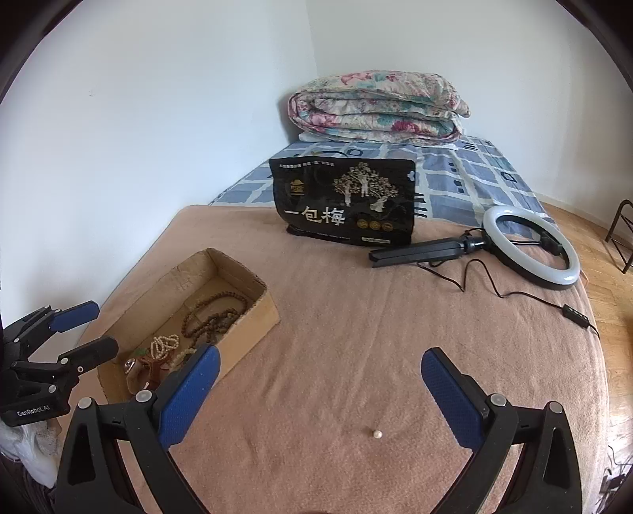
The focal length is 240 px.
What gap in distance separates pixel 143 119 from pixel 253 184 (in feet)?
1.32

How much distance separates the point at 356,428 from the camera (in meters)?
0.21

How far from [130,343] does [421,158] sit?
0.94m

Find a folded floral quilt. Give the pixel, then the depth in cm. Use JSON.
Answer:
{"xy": [376, 107], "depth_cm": 77.8}

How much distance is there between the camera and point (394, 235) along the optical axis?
0.36 m

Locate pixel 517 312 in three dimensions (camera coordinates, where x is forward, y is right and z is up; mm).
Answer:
(268, 294, -56)

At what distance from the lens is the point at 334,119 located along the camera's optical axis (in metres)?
0.85

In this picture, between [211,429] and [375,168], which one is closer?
[211,429]

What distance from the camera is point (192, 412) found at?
74 mm

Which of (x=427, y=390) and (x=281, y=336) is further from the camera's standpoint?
(x=281, y=336)

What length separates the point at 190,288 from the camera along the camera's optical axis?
0.36 m

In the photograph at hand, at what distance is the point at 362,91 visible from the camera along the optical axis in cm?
72.6

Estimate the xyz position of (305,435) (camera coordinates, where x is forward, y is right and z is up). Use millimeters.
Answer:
(211, -13, -166)

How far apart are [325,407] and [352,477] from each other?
84 mm

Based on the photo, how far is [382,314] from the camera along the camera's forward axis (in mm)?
308

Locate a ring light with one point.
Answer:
(530, 245)

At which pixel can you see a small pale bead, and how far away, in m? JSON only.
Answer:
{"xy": [377, 434], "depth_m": 0.201}

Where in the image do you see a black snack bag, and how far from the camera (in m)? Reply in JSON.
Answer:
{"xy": [348, 202], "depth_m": 0.362}

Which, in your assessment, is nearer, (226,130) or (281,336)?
(281,336)

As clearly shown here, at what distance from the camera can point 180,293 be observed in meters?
0.35

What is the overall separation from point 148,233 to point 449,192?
0.78 metres
